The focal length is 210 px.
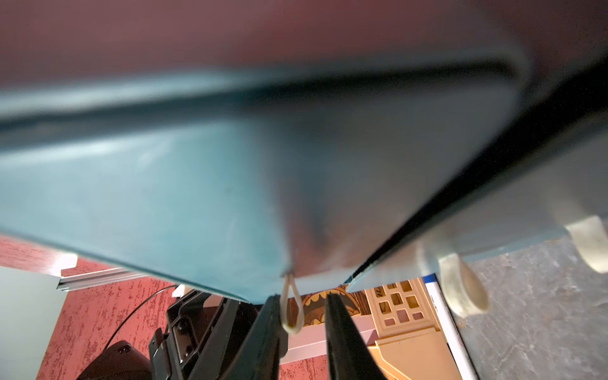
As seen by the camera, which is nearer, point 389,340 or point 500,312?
point 500,312

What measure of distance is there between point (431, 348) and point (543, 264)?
184 millimetres

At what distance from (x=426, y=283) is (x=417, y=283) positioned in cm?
3.5

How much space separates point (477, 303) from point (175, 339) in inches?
7.55

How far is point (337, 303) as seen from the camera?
0.088 m

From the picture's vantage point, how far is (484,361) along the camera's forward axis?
0.230 m

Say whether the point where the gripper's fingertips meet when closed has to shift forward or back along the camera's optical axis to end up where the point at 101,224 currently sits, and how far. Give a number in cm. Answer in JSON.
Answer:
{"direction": "back", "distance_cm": 5.0}

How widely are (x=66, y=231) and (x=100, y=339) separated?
0.885m

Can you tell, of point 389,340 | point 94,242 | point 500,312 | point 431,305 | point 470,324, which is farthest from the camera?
point 431,305

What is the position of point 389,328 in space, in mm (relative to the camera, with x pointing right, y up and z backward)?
(123, -182, -292)

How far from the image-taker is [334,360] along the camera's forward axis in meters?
0.070

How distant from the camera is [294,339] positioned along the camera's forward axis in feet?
0.992

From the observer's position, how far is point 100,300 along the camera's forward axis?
673 mm

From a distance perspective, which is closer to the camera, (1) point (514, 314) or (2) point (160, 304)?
(1) point (514, 314)

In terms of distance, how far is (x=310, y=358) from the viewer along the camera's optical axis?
585mm

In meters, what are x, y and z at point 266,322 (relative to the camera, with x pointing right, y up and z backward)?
(-0.012, -0.045, -0.076)

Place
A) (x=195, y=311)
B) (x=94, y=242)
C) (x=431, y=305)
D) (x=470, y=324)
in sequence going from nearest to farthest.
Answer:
1. (x=94, y=242)
2. (x=195, y=311)
3. (x=470, y=324)
4. (x=431, y=305)

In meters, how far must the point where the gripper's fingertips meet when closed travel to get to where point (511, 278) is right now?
0.210

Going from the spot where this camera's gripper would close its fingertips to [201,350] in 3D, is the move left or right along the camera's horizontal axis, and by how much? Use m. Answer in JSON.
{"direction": "left", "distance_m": 0.069}

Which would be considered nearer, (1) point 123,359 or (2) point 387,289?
(1) point 123,359

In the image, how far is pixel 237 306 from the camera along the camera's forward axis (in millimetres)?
158

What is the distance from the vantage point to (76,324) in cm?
64.2

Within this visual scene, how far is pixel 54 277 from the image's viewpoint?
0.663 meters

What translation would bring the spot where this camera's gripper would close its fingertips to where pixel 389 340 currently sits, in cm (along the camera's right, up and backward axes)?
(11.9, -14.1, -18.9)

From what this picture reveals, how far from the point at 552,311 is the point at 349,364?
0.206 m

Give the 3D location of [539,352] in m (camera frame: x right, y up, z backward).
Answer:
(0.196, -0.127, -0.173)

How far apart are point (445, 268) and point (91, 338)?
93.9cm
